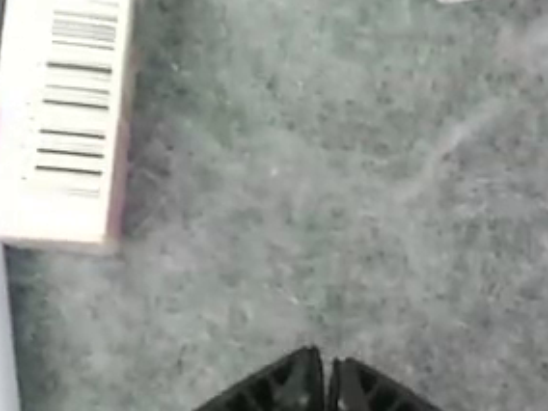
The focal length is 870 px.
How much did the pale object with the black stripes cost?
Can't tell from the photo.
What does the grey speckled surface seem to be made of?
It seems to be made of stone or a stone-like laminate.
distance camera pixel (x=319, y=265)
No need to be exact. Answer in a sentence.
The camera sees pixel (x=319, y=265) at a depth of 6 in.
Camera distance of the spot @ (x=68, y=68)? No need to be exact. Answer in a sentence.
The camera sees the spot @ (x=68, y=68) at a depth of 6 in.
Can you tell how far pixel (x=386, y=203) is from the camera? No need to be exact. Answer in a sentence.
The z-distance from the camera to pixel (x=386, y=203) is 6 in.
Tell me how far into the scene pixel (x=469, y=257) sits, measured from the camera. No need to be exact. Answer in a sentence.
The photo places pixel (x=469, y=257) at a depth of 6 in.
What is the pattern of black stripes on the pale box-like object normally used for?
It looks like a barcode, which is normally scanned to identify a product.
